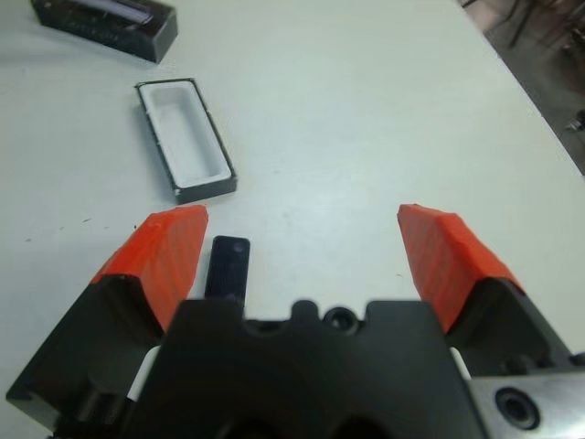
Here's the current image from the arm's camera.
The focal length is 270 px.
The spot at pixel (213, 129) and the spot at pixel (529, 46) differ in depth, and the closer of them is the spot at pixel (213, 129).
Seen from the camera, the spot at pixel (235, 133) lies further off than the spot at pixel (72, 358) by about 20.2 centimetres.
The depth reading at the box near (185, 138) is 23.6 centimetres.
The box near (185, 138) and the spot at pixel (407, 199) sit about 22.9 centimetres from each other.
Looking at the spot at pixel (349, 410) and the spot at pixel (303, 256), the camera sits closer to the spot at pixel (349, 410).
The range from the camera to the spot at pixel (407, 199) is 29.7 centimetres.
